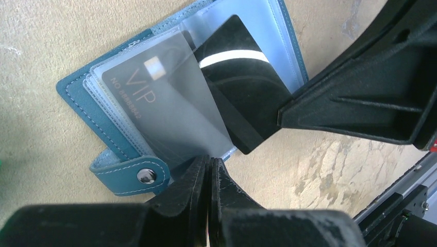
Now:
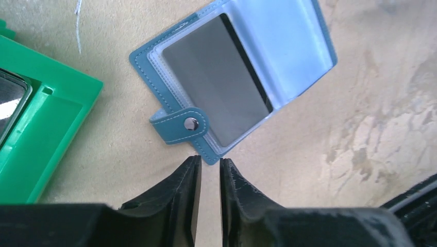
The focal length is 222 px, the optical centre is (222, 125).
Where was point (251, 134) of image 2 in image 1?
hidden
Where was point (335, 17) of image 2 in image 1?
[302, 45]
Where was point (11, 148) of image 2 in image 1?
out of view
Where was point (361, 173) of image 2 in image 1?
[328, 198]
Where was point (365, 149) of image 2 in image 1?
[331, 174]
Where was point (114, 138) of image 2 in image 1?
hidden
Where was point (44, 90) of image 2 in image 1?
out of view
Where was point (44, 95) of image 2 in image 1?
out of view
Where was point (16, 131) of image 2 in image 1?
out of view
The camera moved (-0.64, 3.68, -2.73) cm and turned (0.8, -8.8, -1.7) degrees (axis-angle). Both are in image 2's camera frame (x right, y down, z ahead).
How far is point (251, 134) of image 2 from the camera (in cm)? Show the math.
Same point in image 1: hidden, so can't triangulate
Depth ≈ 19.8 cm
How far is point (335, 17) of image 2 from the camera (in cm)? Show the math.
Same point in image 1: (302, 45)
Lens distortion: small
With the camera's turn undone = (302, 45) rotated by (-0.8, 8.8, 1.7) degrees = (345, 46)
Parallax in y = 46 - 17 = 29 px
Pixels from centre = 46 - 125 = -79 px
Depth = (focal length · move down - pixels from centre · move ahead) / parallax = (222 · 3.68 - (-79) · (-2.73)) / 29 = (816.96 - 215.67) / 29 = 601.29 / 29 = 20.7 cm
